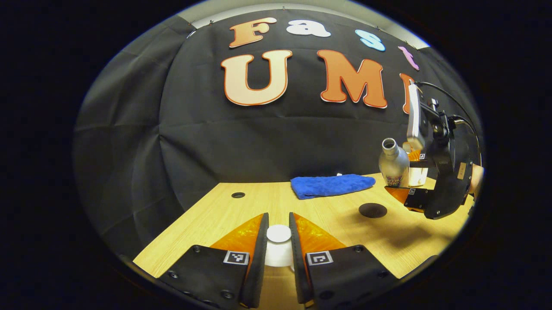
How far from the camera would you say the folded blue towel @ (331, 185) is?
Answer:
I'd say 507 millimetres.
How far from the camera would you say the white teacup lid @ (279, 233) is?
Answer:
I'd say 105 millimetres.
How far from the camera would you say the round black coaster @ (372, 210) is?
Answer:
I'd say 315 millimetres.
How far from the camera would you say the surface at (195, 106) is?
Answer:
I'd say 521 millimetres.
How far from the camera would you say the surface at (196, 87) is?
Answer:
I'd say 496 millimetres.
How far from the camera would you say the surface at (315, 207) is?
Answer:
I'd say 408 millimetres.
